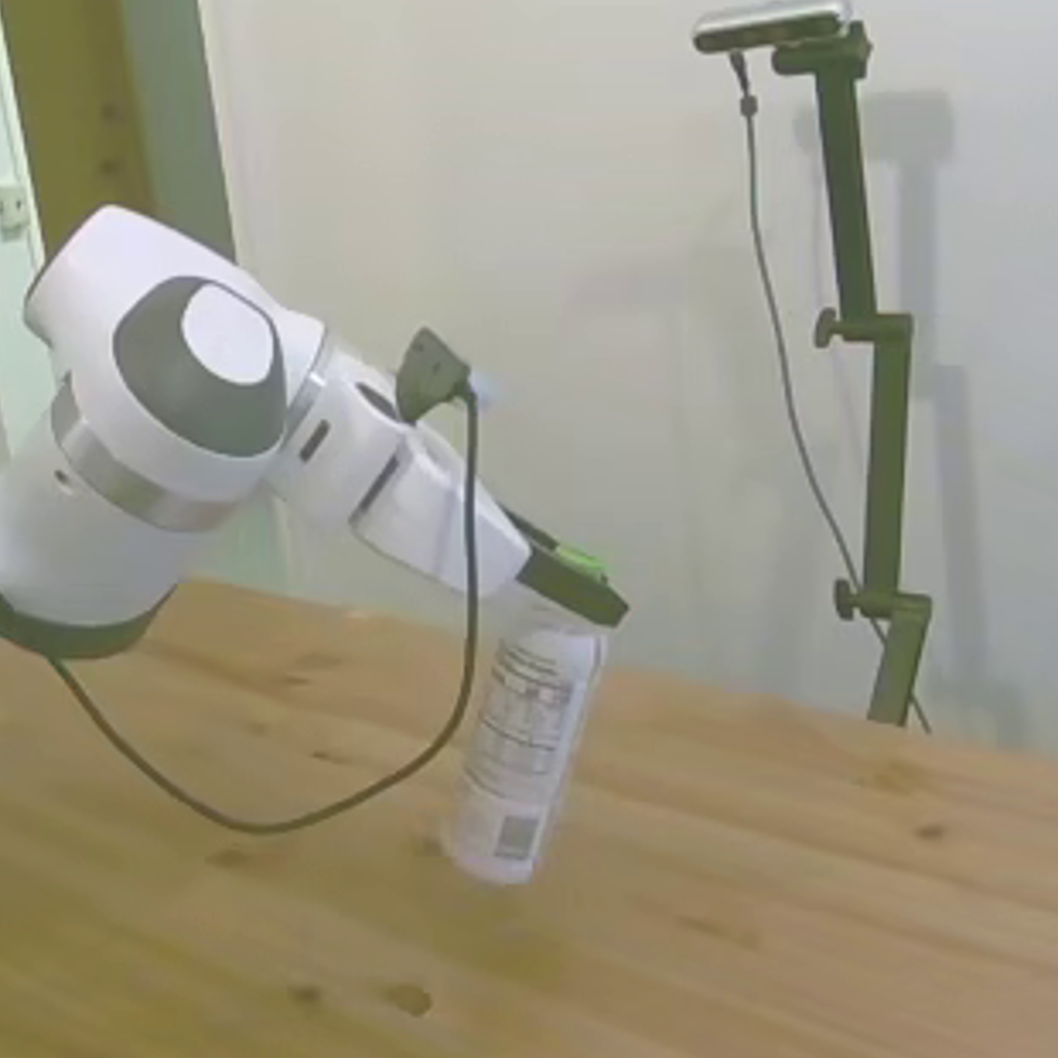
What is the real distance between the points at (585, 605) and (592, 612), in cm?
0.7
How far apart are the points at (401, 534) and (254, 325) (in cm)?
11.8
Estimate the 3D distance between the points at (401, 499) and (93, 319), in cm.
16.2
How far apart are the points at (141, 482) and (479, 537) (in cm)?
16.1
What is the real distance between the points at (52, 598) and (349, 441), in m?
0.15
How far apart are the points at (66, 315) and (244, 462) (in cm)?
11.2
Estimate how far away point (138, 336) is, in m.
0.57
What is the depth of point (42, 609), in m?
0.60
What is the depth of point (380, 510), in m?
0.63
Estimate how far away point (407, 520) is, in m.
0.62
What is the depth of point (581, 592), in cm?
72.4
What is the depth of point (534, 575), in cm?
71.2
